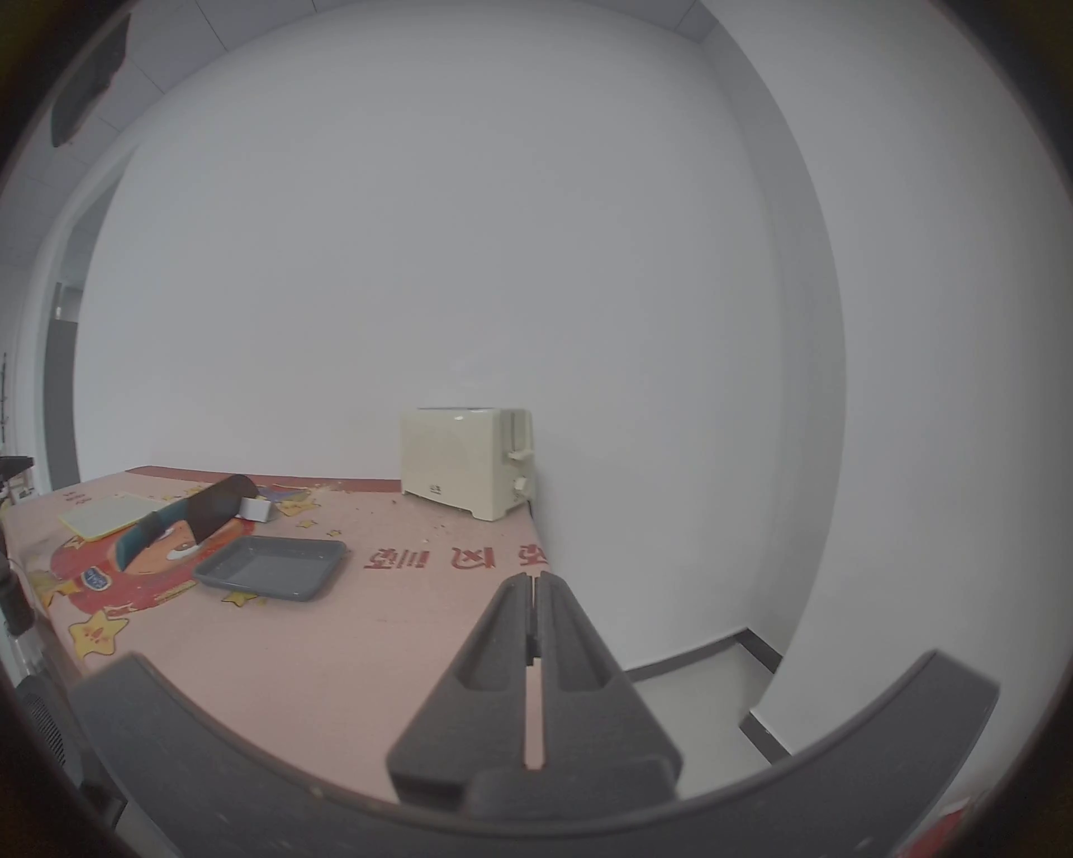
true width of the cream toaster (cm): 15.3
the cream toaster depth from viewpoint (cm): 41.9
